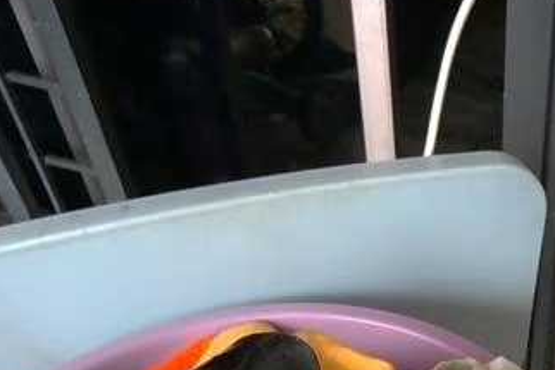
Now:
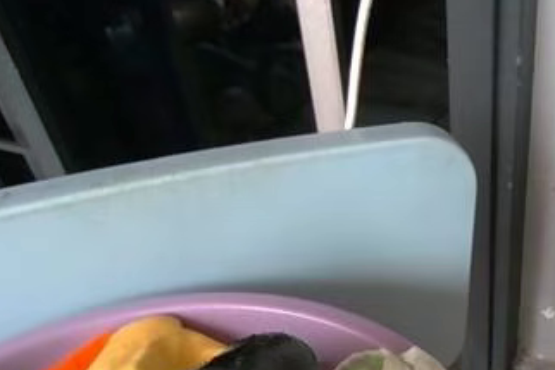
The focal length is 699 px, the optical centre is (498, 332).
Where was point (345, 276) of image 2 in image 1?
[421, 292]
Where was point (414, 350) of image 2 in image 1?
[500, 360]
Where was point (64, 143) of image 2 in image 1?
[125, 164]
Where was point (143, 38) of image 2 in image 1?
[204, 67]
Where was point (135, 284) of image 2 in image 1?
[232, 293]
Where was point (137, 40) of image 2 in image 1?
[197, 68]
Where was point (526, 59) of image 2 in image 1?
out of view
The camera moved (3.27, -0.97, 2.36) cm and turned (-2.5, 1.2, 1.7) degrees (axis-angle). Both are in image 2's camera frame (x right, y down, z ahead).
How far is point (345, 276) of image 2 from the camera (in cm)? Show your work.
In image 1: (421, 292)
Lens distortion: small
Corrected for the turn = (421, 292) rotated by (2.5, -1.2, -1.7) degrees = (404, 264)
Shift in x = 404 − 345 = 59 px
Pixels from centre = 404 − 498 = -94 px
Depth = (focal length × move right − pixels from centre × move ahead) ÷ shift = (699 × 3.27 − (-94) × 2.36) ÷ 59 = (2285.73 − (-221.84)) ÷ 59 = 2507.57 ÷ 59 = 42.5 cm
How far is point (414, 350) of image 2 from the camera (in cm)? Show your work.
In image 1: (500, 360)
Lens distortion: small
Corrected for the turn = (500, 360) rotated by (2.5, -1.2, -1.7) degrees = (486, 330)
Shift in x = 486 − 414 = 72 px
Pixels from centre = 486 − 498 = -12 px
Depth = (focal length × move right − pixels from centre × move ahead) ÷ shift = (699 × 3.27 − (-12) × 2.36) ÷ 72 = (2285.73 − (-28.32)) ÷ 72 = 2314.05 ÷ 72 = 32.1 cm
